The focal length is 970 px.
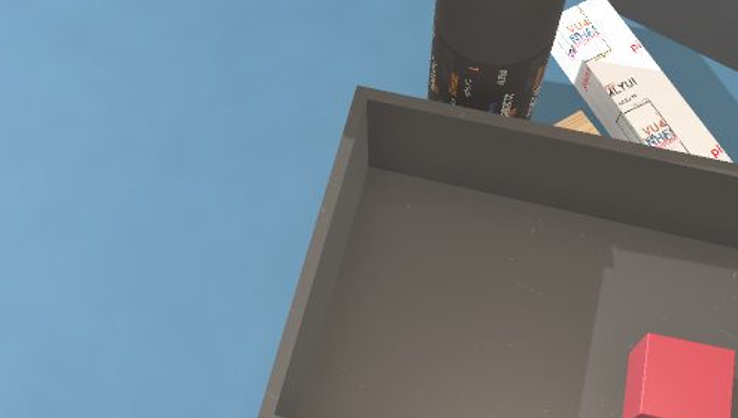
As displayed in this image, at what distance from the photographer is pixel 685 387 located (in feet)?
2.284

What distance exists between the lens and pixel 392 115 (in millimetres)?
734

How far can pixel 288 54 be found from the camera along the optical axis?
34.48 inches

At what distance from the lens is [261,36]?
88.4cm

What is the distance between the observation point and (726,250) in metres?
0.796

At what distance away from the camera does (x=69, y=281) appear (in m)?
0.794

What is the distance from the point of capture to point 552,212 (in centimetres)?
81.0

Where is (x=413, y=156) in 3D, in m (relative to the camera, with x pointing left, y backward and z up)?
(-0.035, -0.788, 0.043)

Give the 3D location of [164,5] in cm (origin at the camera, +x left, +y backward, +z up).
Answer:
(19.3, -89.9, 19.2)

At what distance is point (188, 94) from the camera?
0.861 meters

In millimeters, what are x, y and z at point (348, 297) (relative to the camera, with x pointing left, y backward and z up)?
(17, -783, -71)

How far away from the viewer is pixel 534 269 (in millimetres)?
791
